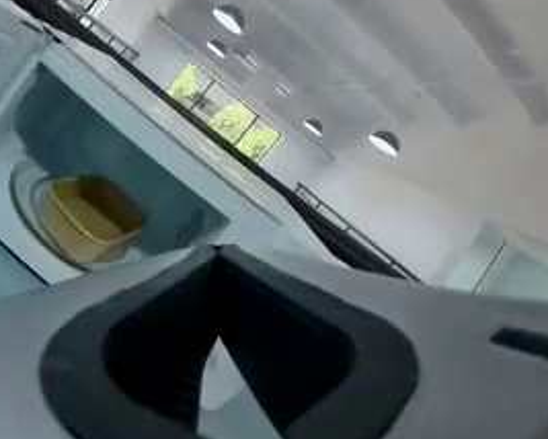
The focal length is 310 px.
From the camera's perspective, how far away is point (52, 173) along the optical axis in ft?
1.398

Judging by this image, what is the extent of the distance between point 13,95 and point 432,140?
646.0 centimetres

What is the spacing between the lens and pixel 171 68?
5823mm

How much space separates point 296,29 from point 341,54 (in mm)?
945

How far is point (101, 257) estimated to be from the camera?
384mm

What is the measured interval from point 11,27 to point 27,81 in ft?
0.283

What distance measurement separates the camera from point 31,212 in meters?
0.331

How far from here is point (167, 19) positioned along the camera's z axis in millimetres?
5503

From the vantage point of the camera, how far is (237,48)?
19.531ft

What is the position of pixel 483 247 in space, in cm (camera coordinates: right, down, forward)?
(328.9, 63.0, 487.5)

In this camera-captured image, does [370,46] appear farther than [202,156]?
Yes

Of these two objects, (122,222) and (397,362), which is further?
(122,222)

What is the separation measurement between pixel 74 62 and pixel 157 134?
0.119m

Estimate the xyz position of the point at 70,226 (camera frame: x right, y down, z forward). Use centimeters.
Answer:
(-23.9, 2.4, 33.7)

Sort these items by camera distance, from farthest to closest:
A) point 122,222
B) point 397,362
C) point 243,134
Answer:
point 243,134
point 122,222
point 397,362

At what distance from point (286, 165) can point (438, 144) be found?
314.6 centimetres

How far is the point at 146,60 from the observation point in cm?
559.8

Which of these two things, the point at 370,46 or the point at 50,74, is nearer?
the point at 50,74

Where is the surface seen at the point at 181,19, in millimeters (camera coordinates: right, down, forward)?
(-1938, -4258, 5515)

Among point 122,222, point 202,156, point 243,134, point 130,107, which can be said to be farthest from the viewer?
point 243,134

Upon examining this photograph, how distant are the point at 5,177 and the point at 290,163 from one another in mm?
6860

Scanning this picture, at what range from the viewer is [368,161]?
6792 mm

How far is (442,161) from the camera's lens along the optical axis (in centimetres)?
566.7
